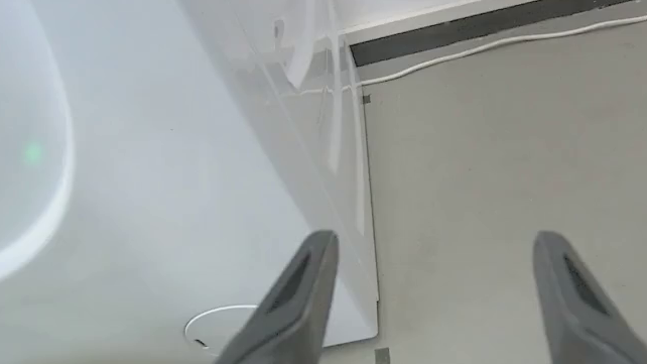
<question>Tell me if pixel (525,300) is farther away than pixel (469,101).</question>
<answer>no</answer>
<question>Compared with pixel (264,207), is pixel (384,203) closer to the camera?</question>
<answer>no</answer>
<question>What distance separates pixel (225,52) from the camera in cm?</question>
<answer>around 28.1cm</answer>
